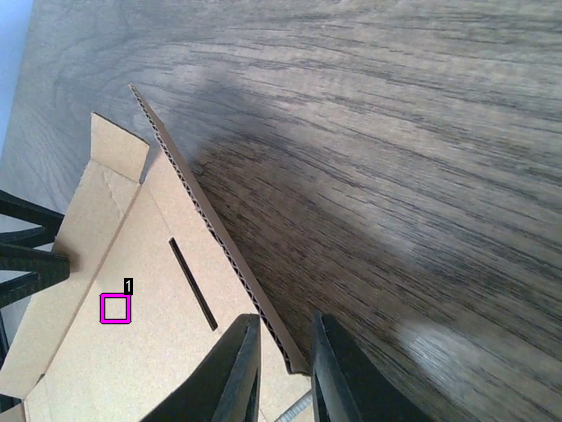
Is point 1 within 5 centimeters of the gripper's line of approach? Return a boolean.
false
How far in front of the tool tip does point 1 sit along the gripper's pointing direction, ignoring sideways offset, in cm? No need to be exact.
8 centimeters
